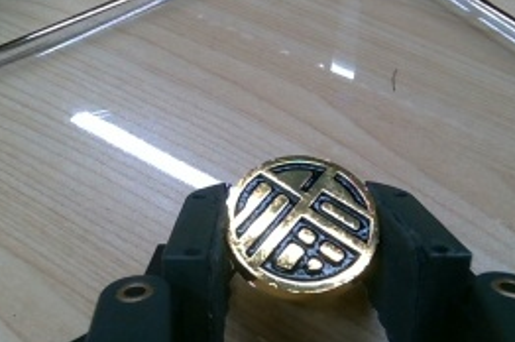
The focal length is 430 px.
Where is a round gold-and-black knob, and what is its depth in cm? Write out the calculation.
Pixel: (301, 225)
Edge pixels: (228, 225), (378, 225)
Size in pixels = 378 − 228 = 150 px
Physical size ≈ 3.0 cm
Distance = focal length × physical size ÷ size in pixels = 430 × 3.0 ÷ 150 = 8.6 cm
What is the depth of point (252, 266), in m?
0.08
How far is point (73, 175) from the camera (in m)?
0.13
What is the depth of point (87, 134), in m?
0.14
